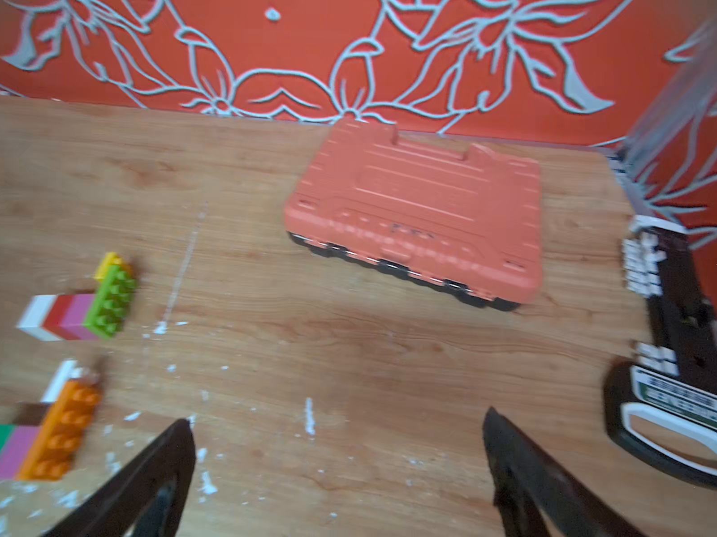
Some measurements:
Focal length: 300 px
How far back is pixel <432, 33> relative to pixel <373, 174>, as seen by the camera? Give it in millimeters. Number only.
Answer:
98
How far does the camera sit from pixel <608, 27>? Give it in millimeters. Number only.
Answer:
442
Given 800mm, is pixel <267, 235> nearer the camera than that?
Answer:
yes
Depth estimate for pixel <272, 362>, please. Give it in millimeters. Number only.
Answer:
288
